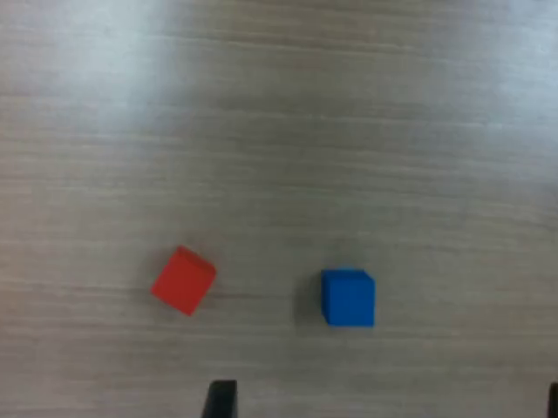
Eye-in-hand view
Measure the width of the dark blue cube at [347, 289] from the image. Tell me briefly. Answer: About 1.1 in across.
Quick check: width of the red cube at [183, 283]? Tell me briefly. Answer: About 1.0 in across.
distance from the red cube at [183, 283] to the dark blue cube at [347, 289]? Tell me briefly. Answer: About 3.4 in, straight-line.
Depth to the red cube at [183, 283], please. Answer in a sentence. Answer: It's roughly 11.0 in from the lens.
